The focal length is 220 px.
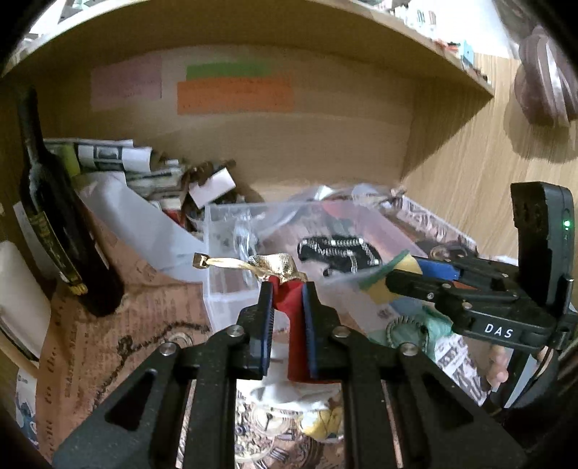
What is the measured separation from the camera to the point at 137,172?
0.770 ft

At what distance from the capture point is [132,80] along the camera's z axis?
0.765 ft

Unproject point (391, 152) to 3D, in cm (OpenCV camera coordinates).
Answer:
(24.8, -19.7, 47.6)

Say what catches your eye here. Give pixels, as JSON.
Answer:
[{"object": "dark wine bottle", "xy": [50, 216]}, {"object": "wooden shelf", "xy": [252, 32]}]

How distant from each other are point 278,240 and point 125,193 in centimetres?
24.2

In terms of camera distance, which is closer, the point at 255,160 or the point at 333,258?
the point at 333,258

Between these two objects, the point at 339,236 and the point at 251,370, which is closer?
the point at 251,370

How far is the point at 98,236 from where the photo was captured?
0.194 m

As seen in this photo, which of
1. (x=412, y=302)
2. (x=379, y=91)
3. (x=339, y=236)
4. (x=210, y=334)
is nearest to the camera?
(x=210, y=334)

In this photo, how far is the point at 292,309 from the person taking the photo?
0.368ft

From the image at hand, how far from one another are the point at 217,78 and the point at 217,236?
0.267 metres

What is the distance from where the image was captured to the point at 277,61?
0.300 meters

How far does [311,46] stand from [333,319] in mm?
401

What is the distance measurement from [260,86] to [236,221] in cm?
24.0

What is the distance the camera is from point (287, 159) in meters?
0.419

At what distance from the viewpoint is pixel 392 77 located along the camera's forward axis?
360 millimetres

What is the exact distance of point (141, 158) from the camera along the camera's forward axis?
0.218 m

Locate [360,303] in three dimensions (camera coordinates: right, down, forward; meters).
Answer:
(0.090, 0.089, 0.262)
